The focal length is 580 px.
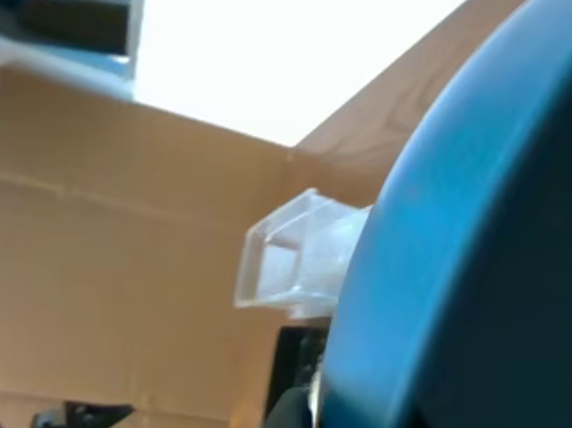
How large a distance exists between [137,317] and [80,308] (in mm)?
108

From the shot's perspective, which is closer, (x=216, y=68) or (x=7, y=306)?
(x=216, y=68)

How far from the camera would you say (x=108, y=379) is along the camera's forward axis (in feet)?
3.779

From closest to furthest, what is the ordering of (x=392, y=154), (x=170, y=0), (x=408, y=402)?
(x=408, y=402), (x=392, y=154), (x=170, y=0)

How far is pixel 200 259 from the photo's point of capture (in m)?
1.235

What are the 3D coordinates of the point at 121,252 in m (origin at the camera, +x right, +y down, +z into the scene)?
(-0.331, 0.078, 1.195)

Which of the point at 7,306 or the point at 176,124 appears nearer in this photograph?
the point at 7,306

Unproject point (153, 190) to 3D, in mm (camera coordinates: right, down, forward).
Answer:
(-275, -50, 1233)

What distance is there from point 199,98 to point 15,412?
693 millimetres

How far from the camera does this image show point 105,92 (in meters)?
1.237

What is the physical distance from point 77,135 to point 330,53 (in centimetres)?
60.5

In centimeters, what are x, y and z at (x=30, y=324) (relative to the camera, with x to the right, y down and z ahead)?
(-48.3, 21.2, 113.2)

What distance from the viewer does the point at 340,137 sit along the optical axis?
39.08 inches

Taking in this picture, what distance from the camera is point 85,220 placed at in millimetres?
1188

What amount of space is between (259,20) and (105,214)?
57.0 centimetres

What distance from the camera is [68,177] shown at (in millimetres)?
1193

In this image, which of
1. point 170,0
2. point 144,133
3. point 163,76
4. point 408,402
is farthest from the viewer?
point 144,133

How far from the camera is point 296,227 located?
0.871 meters

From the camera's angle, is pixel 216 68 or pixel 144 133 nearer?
pixel 216 68

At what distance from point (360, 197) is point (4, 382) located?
76.9cm

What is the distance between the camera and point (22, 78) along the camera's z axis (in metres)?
1.198

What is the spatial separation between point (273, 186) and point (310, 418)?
122.1 centimetres

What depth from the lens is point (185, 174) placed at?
4.121ft
